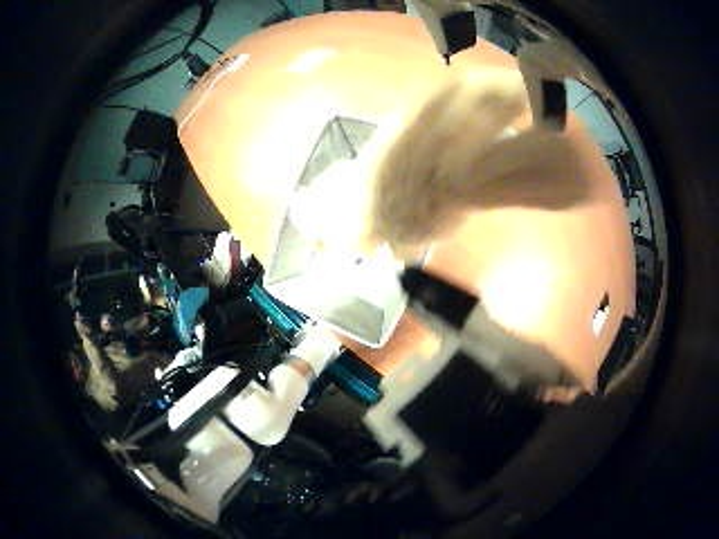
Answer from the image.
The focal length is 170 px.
Operator: depth from camera for point <396, 346>
(in centimetres) Use a full sentence.
Robot: Measured from the camera, point <396, 346> is 40.6 cm away.
Operator: depth from camera for point <477, 234>
(in centimetres) Use a full sentence.
Robot: Measured from the camera, point <477, 234> is 34.0 cm away.
Operator: depth from camera for point <315, 268>
(in centimetres) Use a full sentence.
Robot: Measured from the camera, point <315, 268> is 43.0 cm away.
